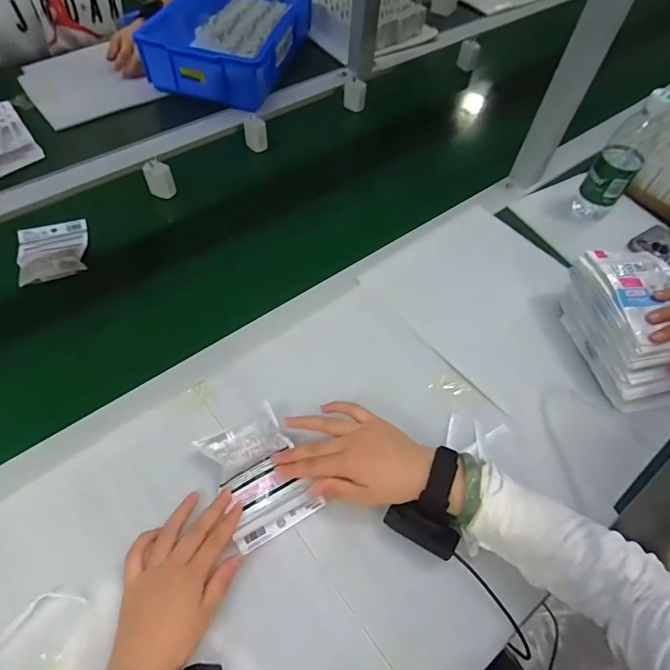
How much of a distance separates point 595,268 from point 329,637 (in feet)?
1.670

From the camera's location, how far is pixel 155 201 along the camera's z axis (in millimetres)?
773

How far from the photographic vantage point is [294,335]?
0.579 metres

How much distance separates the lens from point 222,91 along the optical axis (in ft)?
2.738

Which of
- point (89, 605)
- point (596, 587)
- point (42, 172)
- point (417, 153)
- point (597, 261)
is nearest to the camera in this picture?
point (596, 587)

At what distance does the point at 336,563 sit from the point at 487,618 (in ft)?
0.485

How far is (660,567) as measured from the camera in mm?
363

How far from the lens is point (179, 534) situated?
41.2 centimetres

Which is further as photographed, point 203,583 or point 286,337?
point 286,337

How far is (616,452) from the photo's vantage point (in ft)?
1.623

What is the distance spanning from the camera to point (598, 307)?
537mm

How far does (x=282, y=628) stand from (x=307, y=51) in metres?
1.132

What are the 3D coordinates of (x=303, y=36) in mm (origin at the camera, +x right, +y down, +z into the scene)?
(-74, -682, 1014)

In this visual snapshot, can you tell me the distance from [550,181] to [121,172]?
73.7 centimetres

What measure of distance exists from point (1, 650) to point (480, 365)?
56.3cm

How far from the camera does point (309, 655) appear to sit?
393 millimetres

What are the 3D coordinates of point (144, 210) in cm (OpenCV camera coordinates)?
(-34.2, -22.2, 77.2)

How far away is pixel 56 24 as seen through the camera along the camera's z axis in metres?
0.905

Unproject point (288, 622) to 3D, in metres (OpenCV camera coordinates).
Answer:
(-0.045, 0.274, 0.405)

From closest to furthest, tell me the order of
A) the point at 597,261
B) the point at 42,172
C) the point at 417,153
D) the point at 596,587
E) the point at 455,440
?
1. the point at 596,587
2. the point at 455,440
3. the point at 597,261
4. the point at 42,172
5. the point at 417,153

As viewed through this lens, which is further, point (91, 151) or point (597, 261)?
point (91, 151)

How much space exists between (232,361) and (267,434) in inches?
4.55
